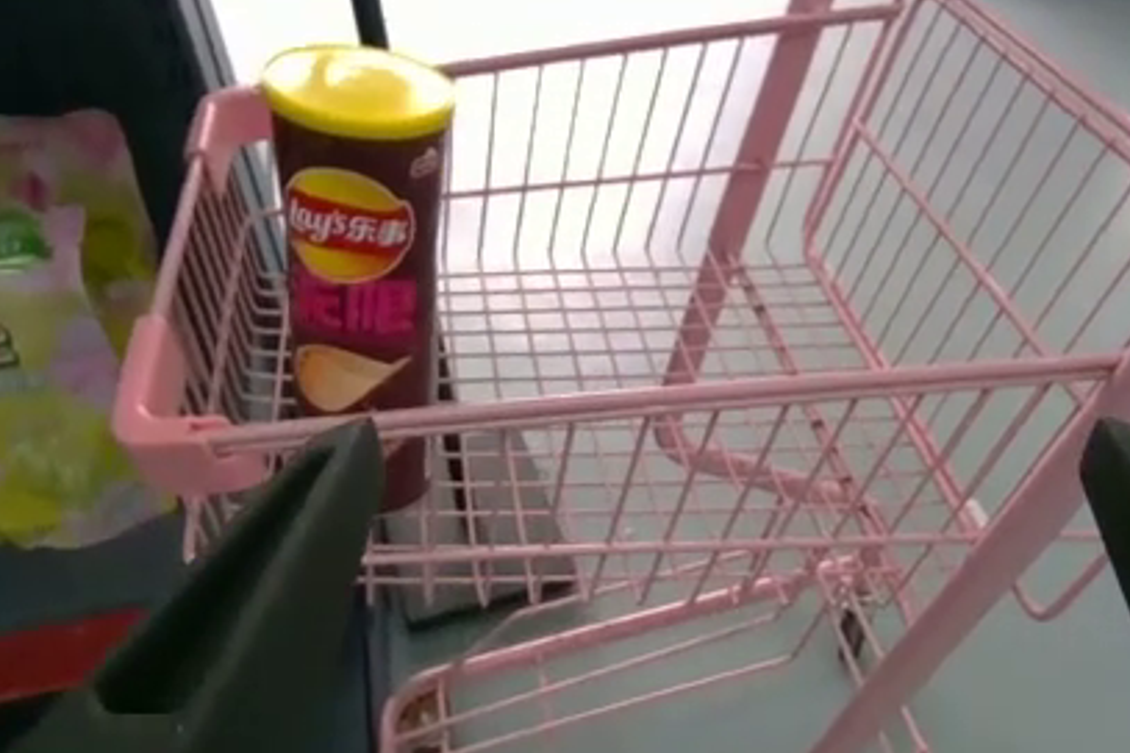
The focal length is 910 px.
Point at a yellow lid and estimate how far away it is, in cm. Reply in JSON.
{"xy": [362, 93], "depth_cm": 32.7}
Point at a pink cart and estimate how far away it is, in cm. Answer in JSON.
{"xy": [1023, 268], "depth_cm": 184.4}
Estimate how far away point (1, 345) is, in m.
0.49
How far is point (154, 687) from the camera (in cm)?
8.1
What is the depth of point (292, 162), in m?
0.33
